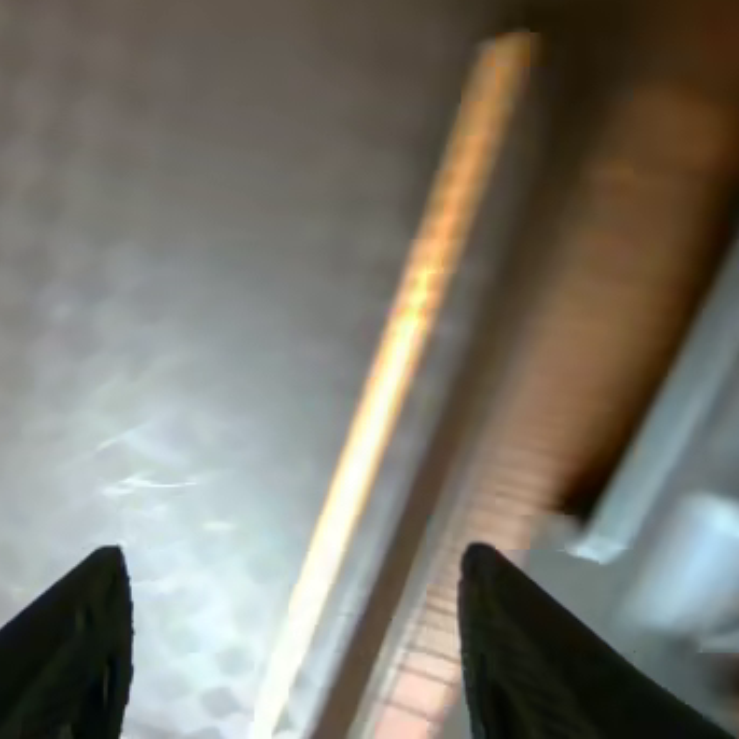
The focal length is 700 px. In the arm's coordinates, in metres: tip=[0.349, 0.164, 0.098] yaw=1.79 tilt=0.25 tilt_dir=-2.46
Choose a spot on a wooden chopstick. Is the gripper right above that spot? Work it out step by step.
Wooden chopstick: pixel (408, 352)
Where the gripper would land: (325, 394)
Gap right in the picture ≈ 0.022 m
Gap up in the picture ≈ 0.013 m
Picture right, in the arm's axes = (cos(yaw), sin(yaw)) = (cos(1.79), sin(1.79)) = (-0.217, 0.976)
Picture up, in the arm's axes = (-sin(yaw), cos(yaw)) = (-0.976, -0.217)
Move = gap right * picture right + gap up * picture up = 0.022 * (-0.217, 0.976) + 0.013 * (-0.976, -0.217) = (-0.017, 0.019) m
New position = tip + move = (0.349, 0.164) + (-0.017, 0.019) = (0.332, 0.183) m
Length of the move = sqrt((-0.017)^2 + 0.019^2) = 0.025 m
Lined up (within 0.02 m)? 0.025 >= 0.02, so no
